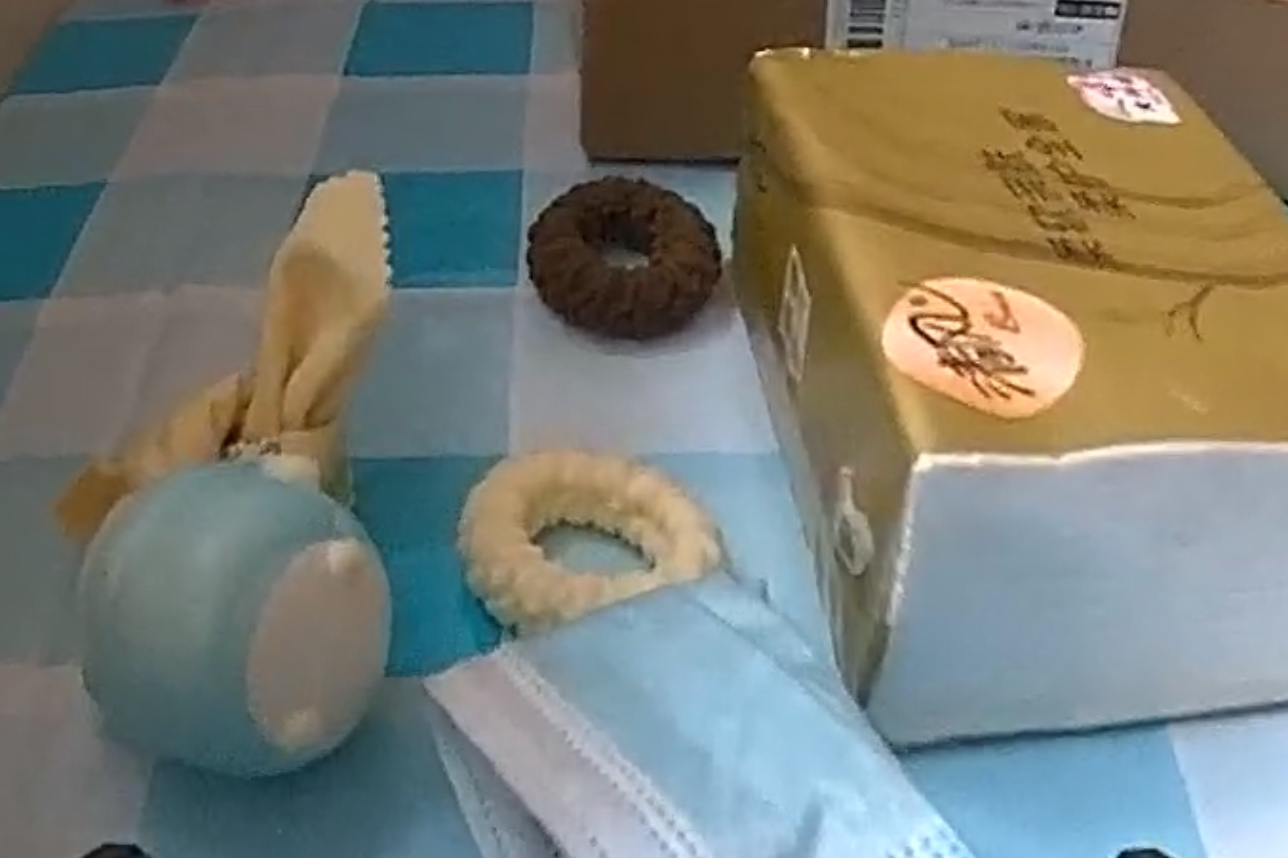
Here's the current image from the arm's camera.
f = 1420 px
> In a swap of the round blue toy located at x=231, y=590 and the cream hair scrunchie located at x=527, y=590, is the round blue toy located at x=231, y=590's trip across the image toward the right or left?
Right.
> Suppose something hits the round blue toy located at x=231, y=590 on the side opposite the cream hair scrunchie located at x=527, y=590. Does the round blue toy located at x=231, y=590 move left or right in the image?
Right.
